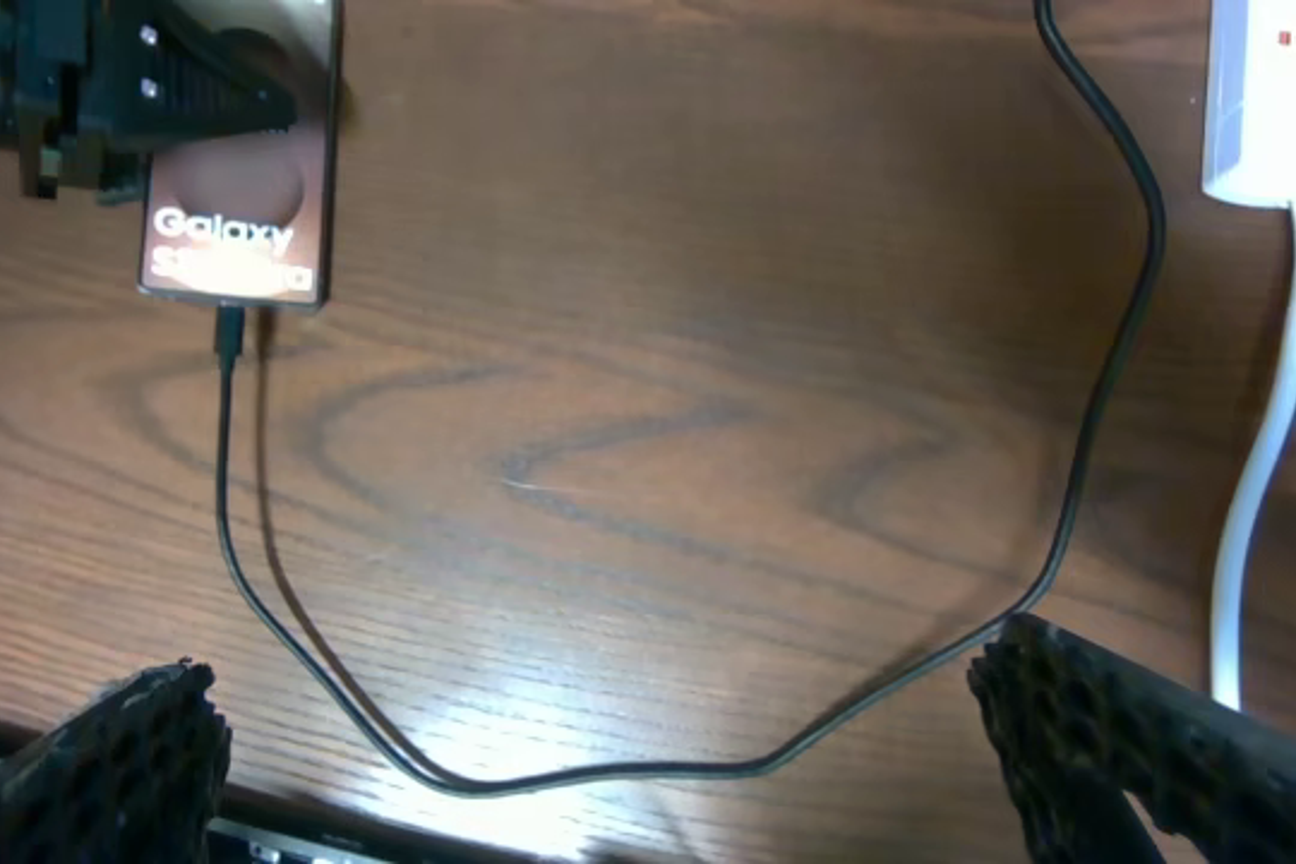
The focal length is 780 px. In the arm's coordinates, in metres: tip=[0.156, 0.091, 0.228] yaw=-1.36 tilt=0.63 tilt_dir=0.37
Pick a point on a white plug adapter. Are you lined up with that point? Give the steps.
White plug adapter: pixel (1273, 159)
Spot straight below the gripper: (638, 621)
Error right in the picture: about 0.252 m
Error up in the picture: about 0.181 m
Picture right, in the arm's axes = (cos(yaw), sin(yaw)) = (cos(-1.36), sin(-1.36)) = (0.209, -0.978)
Picture up, in the arm's axes = (-sin(yaw), cos(yaw)) = (0.978, 0.209)
Move = error right * picture right + error up * picture up = 0.252 * (0.209, -0.978) + 0.181 * (0.978, 0.209) = (0.230, -0.209) m
Goal = tip + move = (0.156, 0.091) + (0.230, -0.209) = (0.386, -0.118) m
Distance to move = sqrt(0.230^2 + (-0.209)^2) = 0.311 m
Lined up (within 0.02 m)? 0.311 >= 0.02, so no
